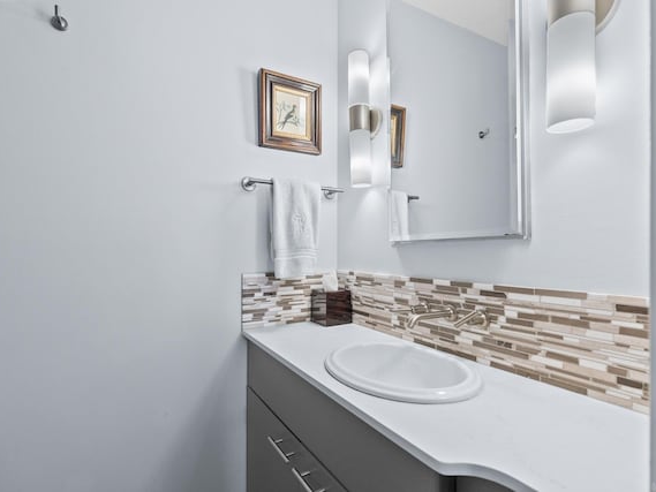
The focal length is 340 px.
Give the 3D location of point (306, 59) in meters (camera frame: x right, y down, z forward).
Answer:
(-0.10, -0.85, 1.53)

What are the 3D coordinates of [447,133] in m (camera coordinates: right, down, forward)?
(0.39, -0.37, 1.11)

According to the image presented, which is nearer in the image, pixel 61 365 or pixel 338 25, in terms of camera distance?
pixel 61 365

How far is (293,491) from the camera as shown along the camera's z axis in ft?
3.17

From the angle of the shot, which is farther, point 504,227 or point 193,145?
point 193,145

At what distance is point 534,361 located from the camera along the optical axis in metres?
0.86

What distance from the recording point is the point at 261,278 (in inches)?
55.5

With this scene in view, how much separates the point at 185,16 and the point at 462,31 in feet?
3.29

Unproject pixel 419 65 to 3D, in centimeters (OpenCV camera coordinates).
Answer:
(32, -65, 121)

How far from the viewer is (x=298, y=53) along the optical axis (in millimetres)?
1511

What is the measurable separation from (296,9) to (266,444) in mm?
1788

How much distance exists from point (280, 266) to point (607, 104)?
1077 millimetres

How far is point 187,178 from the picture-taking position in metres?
1.27

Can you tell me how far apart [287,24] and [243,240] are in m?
0.97

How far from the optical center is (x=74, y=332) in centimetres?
109

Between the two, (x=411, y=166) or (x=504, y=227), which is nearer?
(x=504, y=227)

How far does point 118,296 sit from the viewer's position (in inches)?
45.6

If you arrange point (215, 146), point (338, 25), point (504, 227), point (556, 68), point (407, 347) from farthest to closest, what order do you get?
point (338, 25) > point (215, 146) > point (407, 347) > point (504, 227) > point (556, 68)

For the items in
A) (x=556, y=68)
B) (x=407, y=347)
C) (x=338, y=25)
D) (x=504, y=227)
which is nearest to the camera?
(x=556, y=68)

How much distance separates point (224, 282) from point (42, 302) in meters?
0.56

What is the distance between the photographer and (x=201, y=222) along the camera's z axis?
1.30 m

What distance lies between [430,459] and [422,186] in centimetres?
87

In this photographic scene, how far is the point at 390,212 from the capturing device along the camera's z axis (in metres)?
1.33
